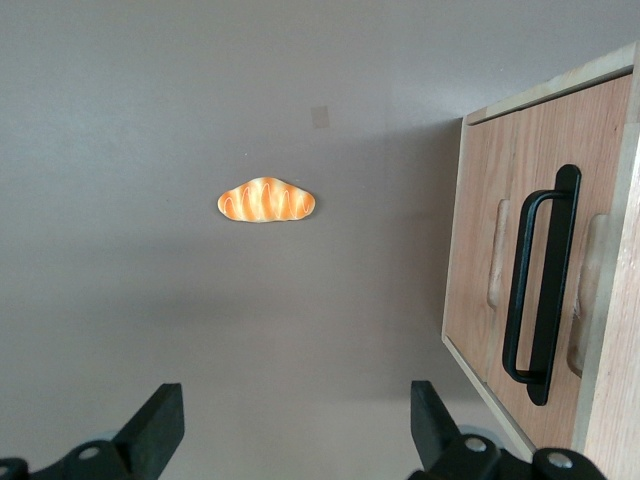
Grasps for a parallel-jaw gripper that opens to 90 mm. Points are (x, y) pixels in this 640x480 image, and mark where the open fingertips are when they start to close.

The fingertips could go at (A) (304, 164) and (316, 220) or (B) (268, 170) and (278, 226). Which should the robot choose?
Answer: B

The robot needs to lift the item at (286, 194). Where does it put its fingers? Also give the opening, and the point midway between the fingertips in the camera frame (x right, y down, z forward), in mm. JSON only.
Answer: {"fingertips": [[265, 170], [270, 227]], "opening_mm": 82, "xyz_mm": [-80, -67, 561]}

